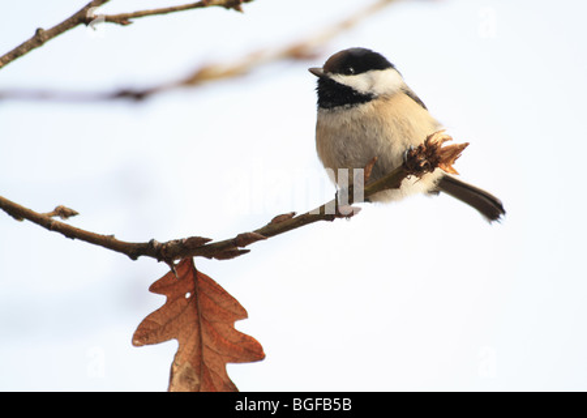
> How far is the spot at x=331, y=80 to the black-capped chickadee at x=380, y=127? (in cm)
Best guess: 4.0 centimeters.
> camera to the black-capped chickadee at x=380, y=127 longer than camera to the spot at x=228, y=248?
Yep.
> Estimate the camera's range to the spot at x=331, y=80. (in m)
Roughly 0.508 meters from the viewpoint.
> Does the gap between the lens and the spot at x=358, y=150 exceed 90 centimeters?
Nope.
